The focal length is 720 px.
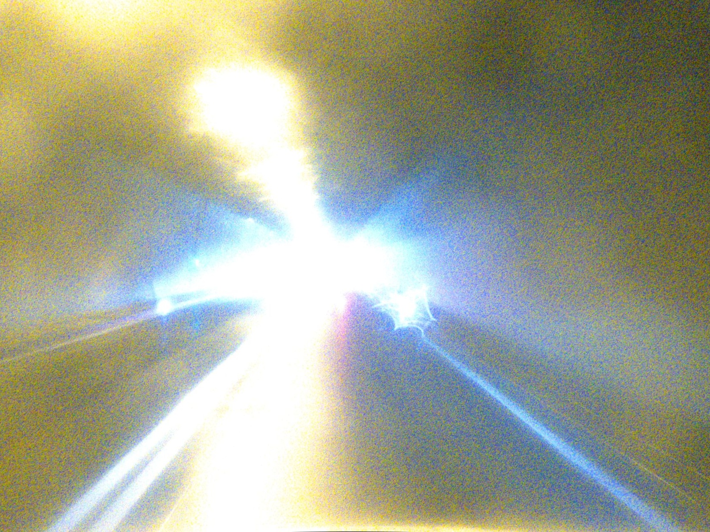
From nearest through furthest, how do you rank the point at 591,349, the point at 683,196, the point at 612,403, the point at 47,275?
the point at 612,403, the point at 683,196, the point at 591,349, the point at 47,275

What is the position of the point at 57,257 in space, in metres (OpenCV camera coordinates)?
(-7.21, -0.19, 17.28)

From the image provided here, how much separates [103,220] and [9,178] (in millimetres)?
6351

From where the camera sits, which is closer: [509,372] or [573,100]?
[509,372]

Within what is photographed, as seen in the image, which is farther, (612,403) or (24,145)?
(24,145)

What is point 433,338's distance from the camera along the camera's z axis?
48.8ft

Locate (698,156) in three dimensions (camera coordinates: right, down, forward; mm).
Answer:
(3563, -1081, 7466)

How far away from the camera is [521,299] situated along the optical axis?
13.9 meters

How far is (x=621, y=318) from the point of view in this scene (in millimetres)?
9132

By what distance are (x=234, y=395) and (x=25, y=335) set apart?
7.65m

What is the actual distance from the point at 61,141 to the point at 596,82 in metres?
12.5

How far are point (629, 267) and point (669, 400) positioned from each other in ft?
7.48

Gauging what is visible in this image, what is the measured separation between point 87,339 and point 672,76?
1186cm

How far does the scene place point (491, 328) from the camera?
14925mm

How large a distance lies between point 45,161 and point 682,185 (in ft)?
44.2

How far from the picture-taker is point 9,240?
47.6ft

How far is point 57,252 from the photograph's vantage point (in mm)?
17429

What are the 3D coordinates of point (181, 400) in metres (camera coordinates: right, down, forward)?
(-1.86, 1.38, 7.66)

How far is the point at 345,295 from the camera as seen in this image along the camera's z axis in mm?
37194

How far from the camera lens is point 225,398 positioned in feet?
27.9

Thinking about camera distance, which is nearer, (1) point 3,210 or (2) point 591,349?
(2) point 591,349

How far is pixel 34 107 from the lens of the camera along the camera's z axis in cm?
1433

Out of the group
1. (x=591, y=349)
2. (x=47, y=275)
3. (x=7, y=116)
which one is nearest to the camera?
(x=591, y=349)
